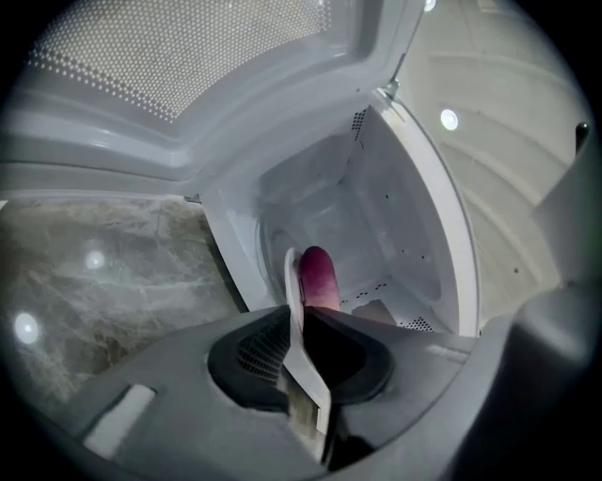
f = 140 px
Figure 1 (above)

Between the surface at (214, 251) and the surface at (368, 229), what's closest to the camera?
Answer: the surface at (214, 251)
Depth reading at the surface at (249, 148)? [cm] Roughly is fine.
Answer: about 11 centimeters
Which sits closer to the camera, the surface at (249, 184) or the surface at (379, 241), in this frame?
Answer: the surface at (249, 184)
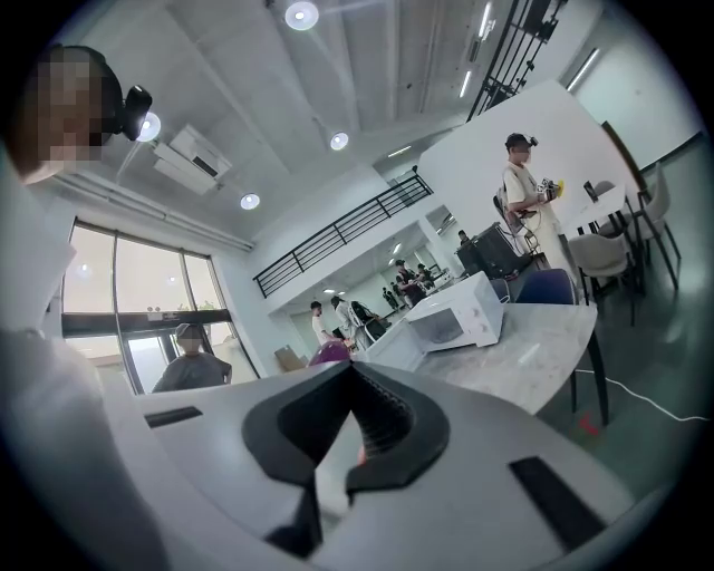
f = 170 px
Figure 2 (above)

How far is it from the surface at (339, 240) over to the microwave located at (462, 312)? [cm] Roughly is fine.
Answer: about 433 centimeters
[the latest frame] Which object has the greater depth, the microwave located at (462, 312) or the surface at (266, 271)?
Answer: the surface at (266, 271)
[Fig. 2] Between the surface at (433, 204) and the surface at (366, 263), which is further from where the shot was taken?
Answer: the surface at (366, 263)
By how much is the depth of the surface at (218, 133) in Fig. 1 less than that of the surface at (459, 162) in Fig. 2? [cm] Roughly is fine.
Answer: 272 centimeters
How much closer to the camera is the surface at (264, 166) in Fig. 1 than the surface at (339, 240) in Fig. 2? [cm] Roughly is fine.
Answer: 453 centimeters
